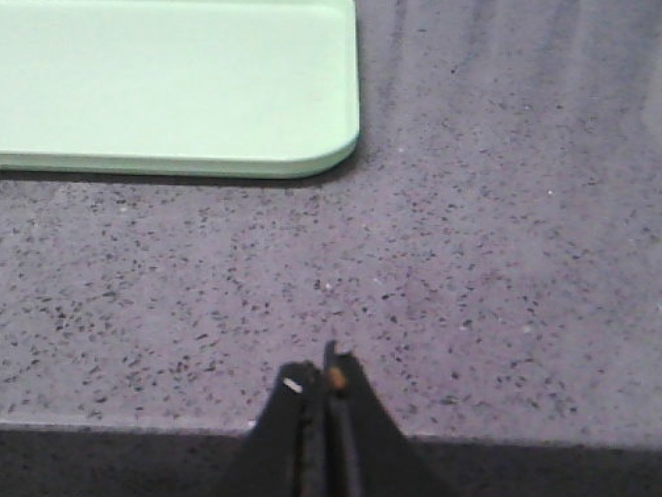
lens-to-spot at (513,292) distance = 223 mm
the spot at (450,82) camera depth = 377 mm
the spot at (146,263) range from camera = 231 mm
depth reading for the spot at (420,233) = 250 mm
farther from viewpoint the spot at (290,460) vs the spot at (515,331) = the spot at (515,331)
